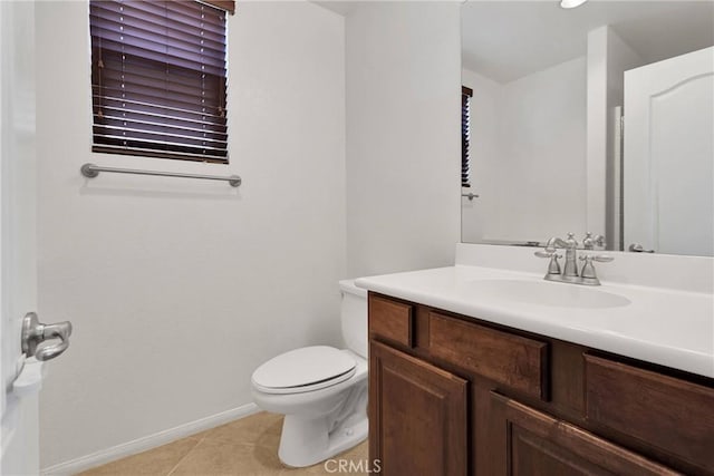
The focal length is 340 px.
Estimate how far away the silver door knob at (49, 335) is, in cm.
51.6
